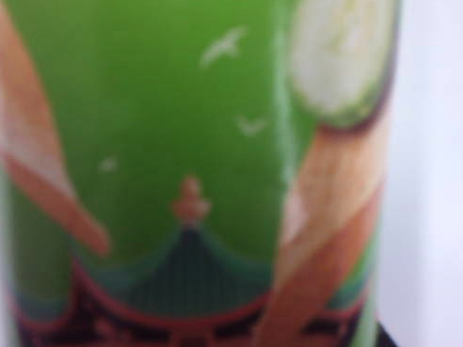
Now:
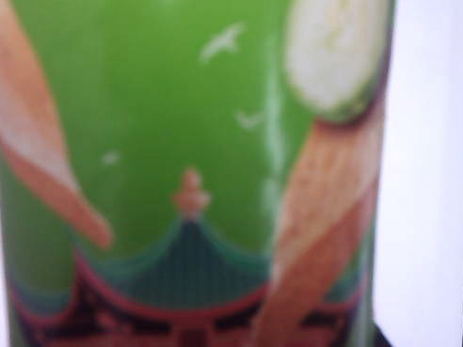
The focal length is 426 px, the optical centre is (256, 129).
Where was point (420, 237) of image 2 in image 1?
out of view
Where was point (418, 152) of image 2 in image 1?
out of view
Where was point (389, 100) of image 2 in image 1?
out of view
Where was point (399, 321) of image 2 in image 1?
out of view
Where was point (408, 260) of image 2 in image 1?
out of view
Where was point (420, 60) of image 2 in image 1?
out of view
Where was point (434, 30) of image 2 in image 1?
out of view
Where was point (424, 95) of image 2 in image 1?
out of view
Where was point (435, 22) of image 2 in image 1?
out of view
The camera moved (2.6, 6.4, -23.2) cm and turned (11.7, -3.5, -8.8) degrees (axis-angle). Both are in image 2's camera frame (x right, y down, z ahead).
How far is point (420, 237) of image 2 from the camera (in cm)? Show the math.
Match in image 1: out of view, so can't triangulate
Depth by eye: about 33.6 cm
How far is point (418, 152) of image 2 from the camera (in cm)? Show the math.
Match in image 1: out of view, so can't triangulate
Depth by eye: about 33.7 cm
